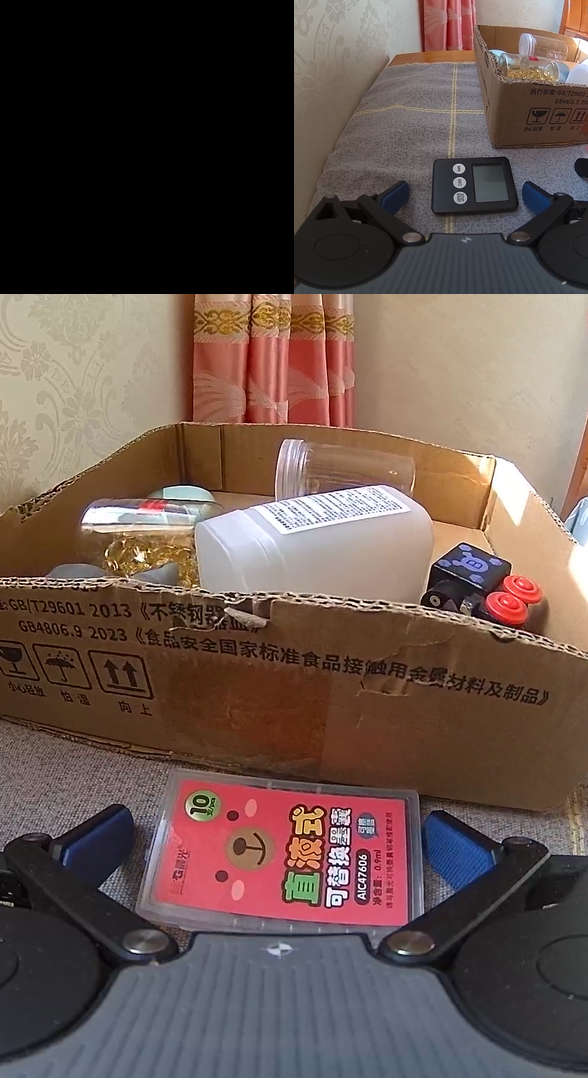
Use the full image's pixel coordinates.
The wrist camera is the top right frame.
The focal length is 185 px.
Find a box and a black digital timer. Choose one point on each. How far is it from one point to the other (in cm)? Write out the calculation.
Box: pixel (567, 117), depth ≈ 15.7 cm
Black digital timer: pixel (474, 185), depth ≈ 15.0 cm
Gap across the image ≈ 10.8 cm
Depth gap = 15.7 − 15.0 = 0.7 cm
Straight-line distance = √(gap across the image² + depth gap²) = √(10.8² + 0.7²) = 10.8 cm
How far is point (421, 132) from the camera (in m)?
0.20
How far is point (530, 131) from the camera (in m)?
0.17
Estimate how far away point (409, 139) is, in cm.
18.7
